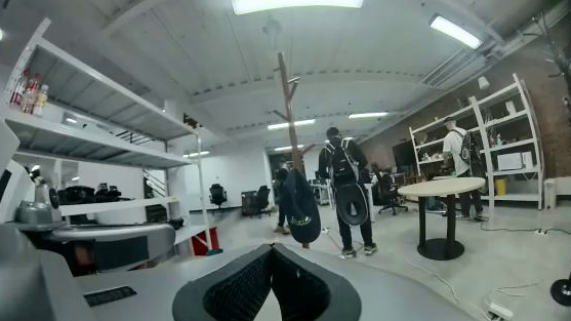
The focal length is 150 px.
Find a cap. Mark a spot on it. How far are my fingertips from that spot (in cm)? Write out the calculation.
Where the fingertips would meet: at (260, 243), depth ≈ 10.7 cm
Cap: at (302, 200), depth ≈ 54.8 cm
Forward = object depth - fingertip depth = 54.8 - 10.7 = 44.1 cm
Right of the fingertips ≈ 12.5 cm
Down from the fingertips ≈ 5.6 cm
Total distance = √(forward² + right² + down²) = √(44.1² + 12.5² + 5.6²) = 46.2 cm
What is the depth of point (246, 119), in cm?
405.7
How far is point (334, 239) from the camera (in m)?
2.30
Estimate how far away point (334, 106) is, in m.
3.65
